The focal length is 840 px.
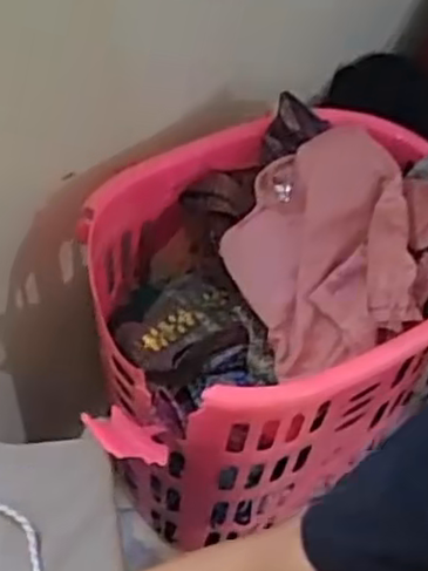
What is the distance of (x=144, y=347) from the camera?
0.950 meters

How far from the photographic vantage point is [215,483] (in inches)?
36.03

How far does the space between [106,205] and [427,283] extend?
345 millimetres

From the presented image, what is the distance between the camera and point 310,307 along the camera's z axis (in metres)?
0.881

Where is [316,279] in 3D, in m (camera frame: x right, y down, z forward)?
(0.106, -0.004, 0.886)

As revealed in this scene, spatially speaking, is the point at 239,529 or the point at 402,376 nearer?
the point at 402,376

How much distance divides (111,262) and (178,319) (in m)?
0.102

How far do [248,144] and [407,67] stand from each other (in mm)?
346

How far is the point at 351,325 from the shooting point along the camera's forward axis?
0.854 meters

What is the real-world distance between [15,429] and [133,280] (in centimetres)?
29.3

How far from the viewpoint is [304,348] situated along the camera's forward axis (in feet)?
2.855

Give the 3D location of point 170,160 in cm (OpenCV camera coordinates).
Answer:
(-4.8, -13.4, 95.5)

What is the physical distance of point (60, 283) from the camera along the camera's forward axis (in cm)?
103.7

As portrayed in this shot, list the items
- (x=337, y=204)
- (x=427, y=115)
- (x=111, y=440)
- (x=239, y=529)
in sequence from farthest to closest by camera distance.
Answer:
(x=427, y=115), (x=239, y=529), (x=337, y=204), (x=111, y=440)

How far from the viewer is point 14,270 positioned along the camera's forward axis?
3.263 ft

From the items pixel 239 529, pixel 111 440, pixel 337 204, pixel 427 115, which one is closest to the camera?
pixel 111 440

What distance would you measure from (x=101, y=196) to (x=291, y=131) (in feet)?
0.794

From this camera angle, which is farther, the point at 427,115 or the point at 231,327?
the point at 427,115

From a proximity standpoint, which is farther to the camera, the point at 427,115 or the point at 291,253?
the point at 427,115

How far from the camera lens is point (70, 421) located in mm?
1163

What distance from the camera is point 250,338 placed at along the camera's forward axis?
94.1 centimetres

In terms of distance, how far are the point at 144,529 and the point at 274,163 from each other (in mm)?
512

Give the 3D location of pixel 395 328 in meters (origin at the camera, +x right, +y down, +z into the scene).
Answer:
(0.177, 0.044, 0.824)
